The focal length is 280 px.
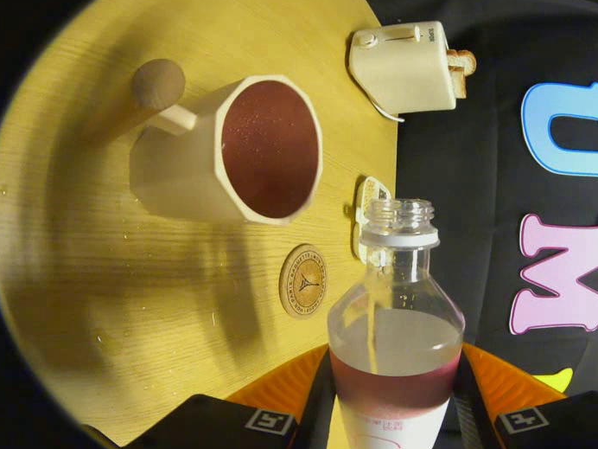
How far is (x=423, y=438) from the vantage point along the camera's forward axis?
0.098m

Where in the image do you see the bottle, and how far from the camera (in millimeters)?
(396,330), 93 millimeters

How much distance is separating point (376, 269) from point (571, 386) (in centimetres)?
92.3

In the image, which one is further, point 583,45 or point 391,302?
point 583,45

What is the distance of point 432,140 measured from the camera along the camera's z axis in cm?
62.7

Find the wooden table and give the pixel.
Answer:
(99,270)

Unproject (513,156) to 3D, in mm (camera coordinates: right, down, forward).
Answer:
(493, -198, 512)

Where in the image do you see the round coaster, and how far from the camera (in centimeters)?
[303,280], 32.0 centimeters

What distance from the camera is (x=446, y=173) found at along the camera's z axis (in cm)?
60.8

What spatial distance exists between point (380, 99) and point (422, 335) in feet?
1.595

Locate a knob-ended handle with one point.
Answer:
(156, 86)

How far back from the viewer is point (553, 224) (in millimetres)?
458

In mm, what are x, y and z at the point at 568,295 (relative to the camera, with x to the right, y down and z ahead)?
(625, 208, 430)

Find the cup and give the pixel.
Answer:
[236, 153]

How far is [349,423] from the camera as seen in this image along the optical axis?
117 millimetres

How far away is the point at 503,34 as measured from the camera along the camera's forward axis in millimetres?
500

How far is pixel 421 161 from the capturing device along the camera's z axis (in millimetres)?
643

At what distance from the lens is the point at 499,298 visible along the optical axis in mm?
535

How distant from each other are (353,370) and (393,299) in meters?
0.039

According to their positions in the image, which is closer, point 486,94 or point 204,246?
point 204,246

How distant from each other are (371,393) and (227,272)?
177mm

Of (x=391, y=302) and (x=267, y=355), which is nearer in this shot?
(x=391, y=302)

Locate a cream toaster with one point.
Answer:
(401, 66)
